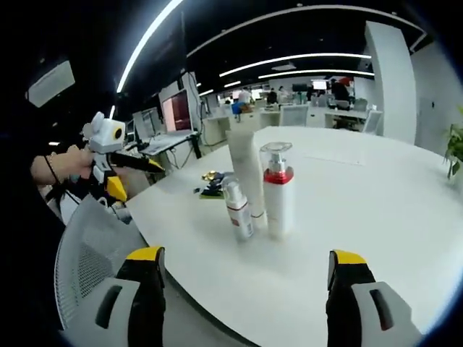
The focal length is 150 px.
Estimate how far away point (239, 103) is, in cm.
287.9
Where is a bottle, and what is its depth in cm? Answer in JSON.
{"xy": [278, 175], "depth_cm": 19.9}
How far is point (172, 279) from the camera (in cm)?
21.3
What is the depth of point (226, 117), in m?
3.041
